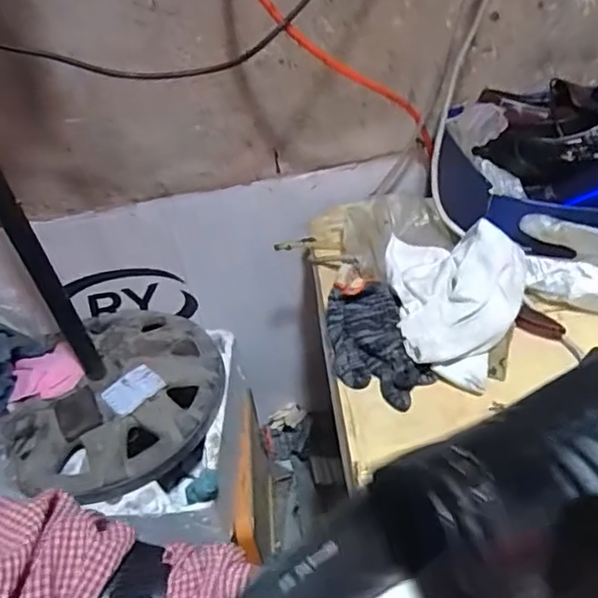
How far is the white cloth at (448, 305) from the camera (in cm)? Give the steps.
Opposite edges: (479, 220), (479, 393)
Actual span ≈ 17.1 cm
Span in pixels = 393 − 220 = 173 px
Focal length ≈ 610 px
Depth = focal length × actual span ÷ span in pixels = 610 × 17.1 ÷ 173 = 60.3 cm
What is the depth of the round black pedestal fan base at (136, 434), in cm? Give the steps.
Opposite edges: (0, 419), (214, 418)
Actual span ≈ 27.0 cm
Span in pixels = √((214 − 0)² + (419 − 418)²) = 214 px
Depth = focal length × actual span ÷ span in pixels = 610 × 27.0 ÷ 214 = 77.0 cm
